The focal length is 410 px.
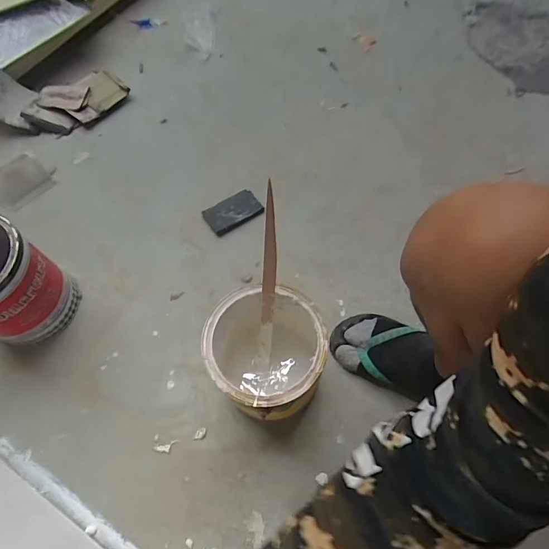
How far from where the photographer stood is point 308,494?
2.058 feet

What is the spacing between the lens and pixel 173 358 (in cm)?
71.1

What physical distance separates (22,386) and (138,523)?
12.10 inches

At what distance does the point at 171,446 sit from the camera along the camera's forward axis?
680 mm

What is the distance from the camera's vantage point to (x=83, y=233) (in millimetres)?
852

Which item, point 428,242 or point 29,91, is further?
point 29,91

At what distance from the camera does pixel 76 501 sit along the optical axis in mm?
632

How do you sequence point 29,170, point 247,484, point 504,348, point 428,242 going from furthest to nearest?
point 29,170
point 247,484
point 428,242
point 504,348

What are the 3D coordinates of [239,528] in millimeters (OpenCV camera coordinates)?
(-54, 385, 617)

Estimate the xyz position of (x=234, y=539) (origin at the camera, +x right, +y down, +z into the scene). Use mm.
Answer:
(-60, 396, 609)

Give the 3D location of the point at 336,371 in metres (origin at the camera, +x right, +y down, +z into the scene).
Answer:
(0.107, 0.168, 0.701)

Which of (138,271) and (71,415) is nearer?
(71,415)

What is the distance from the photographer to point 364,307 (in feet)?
2.478

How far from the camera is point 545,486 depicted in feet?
0.813

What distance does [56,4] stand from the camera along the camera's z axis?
95.0cm

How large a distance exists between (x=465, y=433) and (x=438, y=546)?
0.335ft

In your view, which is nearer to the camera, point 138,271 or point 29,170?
point 138,271

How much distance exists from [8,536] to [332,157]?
0.821 meters

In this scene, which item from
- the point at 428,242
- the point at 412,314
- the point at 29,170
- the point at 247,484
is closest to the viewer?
the point at 428,242

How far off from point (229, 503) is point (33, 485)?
306 millimetres

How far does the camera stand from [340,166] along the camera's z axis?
87.8 centimetres

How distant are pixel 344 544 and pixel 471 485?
12.5 centimetres

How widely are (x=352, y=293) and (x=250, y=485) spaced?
0.371m
